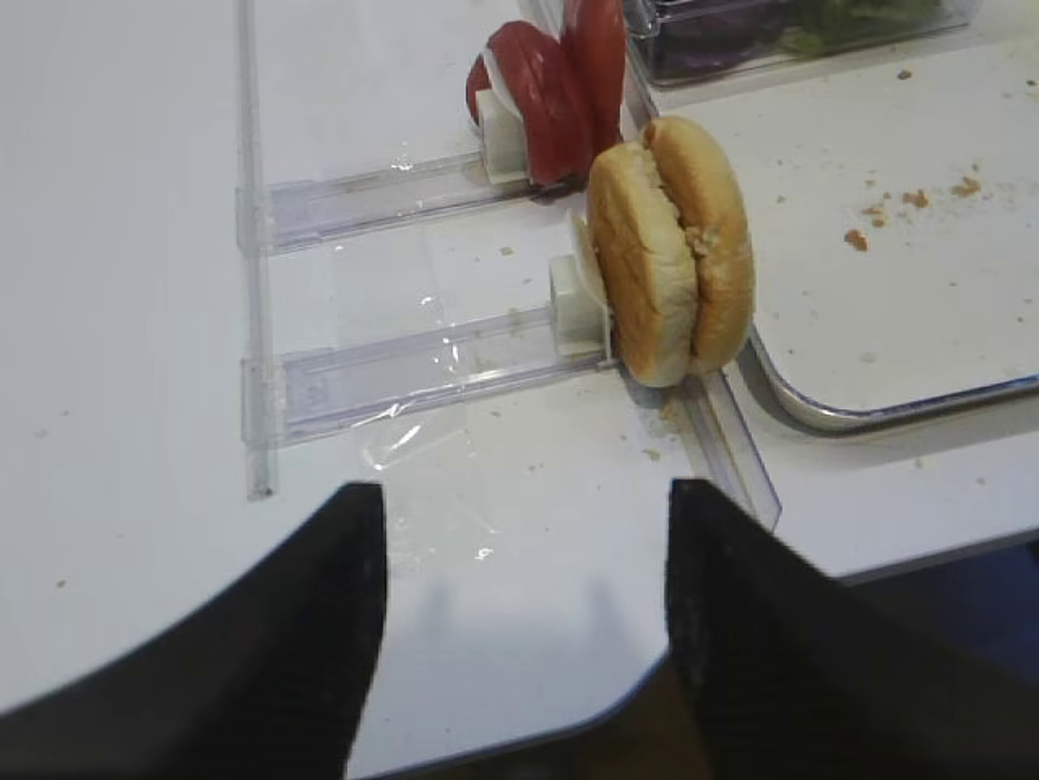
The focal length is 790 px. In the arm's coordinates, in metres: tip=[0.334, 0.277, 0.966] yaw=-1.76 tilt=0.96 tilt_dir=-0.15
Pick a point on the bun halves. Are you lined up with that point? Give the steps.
Bun halves: at (669, 251)
Going straight down, the gripper lands at: (547, 720)
Gap right in the image ≈ 0.043 m
Gap up in the image ≈ 0.120 m
Image right, in the arm's axes = (cos(yaw), sin(yaw)) = (cos(-1.76), sin(-1.76)) = (-0.188, -0.982)
Image up, in the arm's axes = (-sin(yaw), cos(yaw)) = (0.982, -0.188)
Move = gap right · image right + gap up · image up = 0.043 · (-0.188, -0.982) + 0.120 · (0.982, -0.188) = (0.110, -0.065) m
Target = tip + move = (0.334, 0.277) + (0.110, -0.065) = (0.444, 0.212) m
Distance to move = √(0.110² + (-0.065)²) = 0.128 m
Lined up (within 0.02 m)? 0.128 ≥ 0.02, so no
